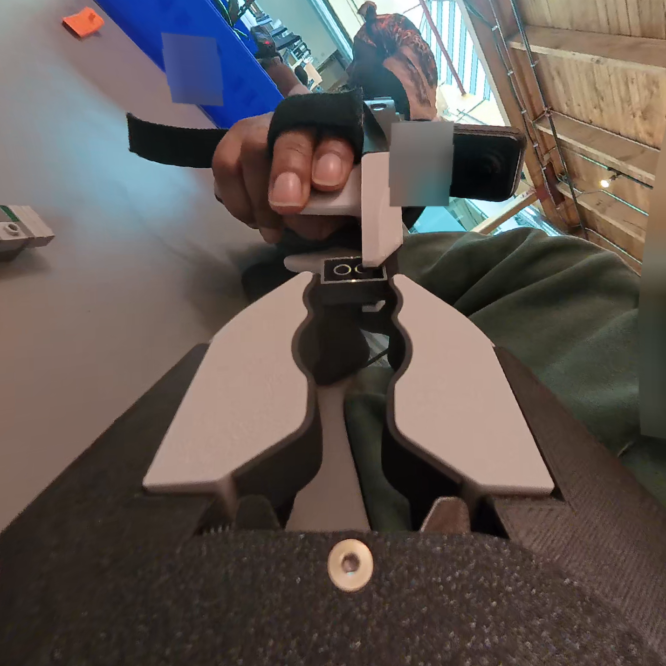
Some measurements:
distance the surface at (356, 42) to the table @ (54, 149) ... 0.90m
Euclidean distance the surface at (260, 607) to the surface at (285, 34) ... 4.39m
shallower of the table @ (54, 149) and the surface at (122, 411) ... the surface at (122, 411)
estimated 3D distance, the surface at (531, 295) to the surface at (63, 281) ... 0.37m
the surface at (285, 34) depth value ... 3.36m
